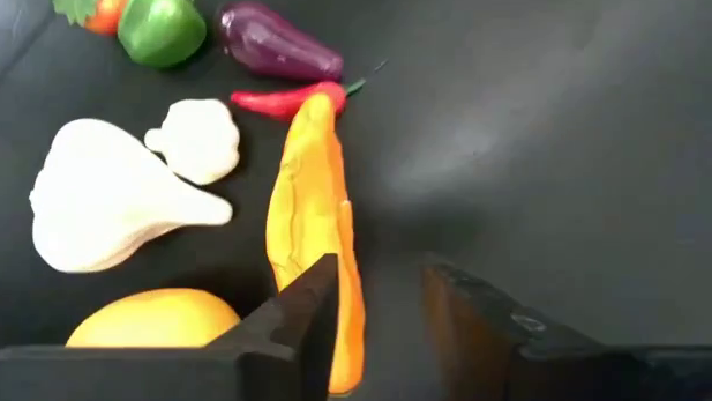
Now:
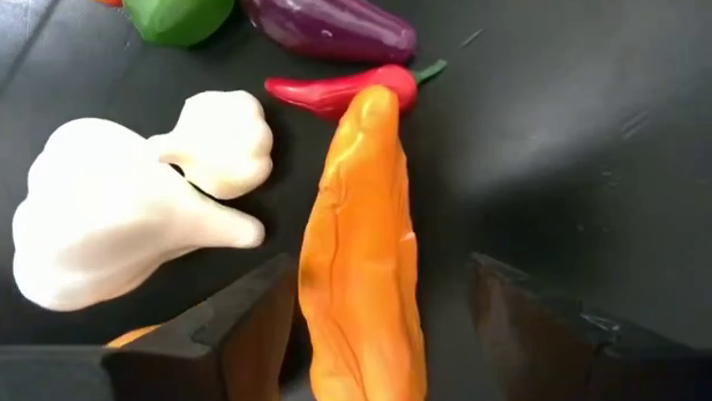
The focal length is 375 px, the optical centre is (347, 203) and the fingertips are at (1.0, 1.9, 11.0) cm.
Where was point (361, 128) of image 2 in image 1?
[310, 122]
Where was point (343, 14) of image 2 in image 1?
[292, 46]
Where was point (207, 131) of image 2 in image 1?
[189, 129]
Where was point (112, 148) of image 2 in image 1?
[110, 142]
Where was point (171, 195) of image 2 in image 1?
[160, 180]
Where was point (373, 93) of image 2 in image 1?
[317, 97]
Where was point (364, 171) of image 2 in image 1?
[312, 150]
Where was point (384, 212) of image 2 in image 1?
[328, 180]
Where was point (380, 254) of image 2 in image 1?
[326, 211]
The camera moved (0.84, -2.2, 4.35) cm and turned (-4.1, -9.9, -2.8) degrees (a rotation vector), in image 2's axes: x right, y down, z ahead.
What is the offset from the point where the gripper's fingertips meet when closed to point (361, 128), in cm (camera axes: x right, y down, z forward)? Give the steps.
Same point in image 1: (310, 122)
Lens distortion: small
Without the rotation = (310, 122) rotated by (4.1, 9.9, 2.8) degrees = (380, 93)
Shift in y = 93 - 128 = -35 px
Pixels from centre = 93 - 203 = -110 px
Depth = (focal length × move down - pixels from centre × move ahead) / shift = (375 × (-2.2) - (-110) × 4.35) / (-35) = (-825 - (-478.5)) / (-35) = -346.5 / (-35) = 9.9 cm
Right of the camera = (x - centre x) × depth / focal length = (361 - 347) × 9.9 / 375 = 0.4 cm
Down from the camera = (y - centre y) × depth / focal length = (128 - 203) × 9.9 / 375 = -2.0 cm
From the fingertips = (right, down, depth) - fingertips = (0.4, -2.0, 9.9) - (1.0, 1.9, 11.0) = (-0.6, -3.9, -1.1) cm
If I closed now, would that point be between the fingertips? no
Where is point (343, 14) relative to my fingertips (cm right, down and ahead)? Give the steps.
Same point in image 1: (292, 46)
Lens distortion: small
Without the rotation = (292, 46) rotated by (4.1, 9.9, 2.8) degrees = (365, 14)
Shift in x = 365 - 343 = 22 px
Pixels from centre = 365 - 347 = 18 px
Depth = (focal length × move right - pixels from centre × move ahead) / shift = (375 × 0.84 - 18 × 4.35) / 22 = (315 - 78.3) / 22 = 236.7 / 22 = 10.8 cm
Right of the camera = (x - centre x) × depth / focal length = (343 - 347) × 10.8 / 375 = -0.1 cm
Down from the camera = (y - centre y) × depth / focal length = (14 - 203) × 10.8 / 375 = -5.4 cm
From the fingertips = (right, down, depth) - fingertips = (-0.1, -5.4, 10.8) - (1.0, 1.9, 11.0) = (-1.1, -7.3, -0.2) cm
If I closed now, would that point be between the fingertips? no
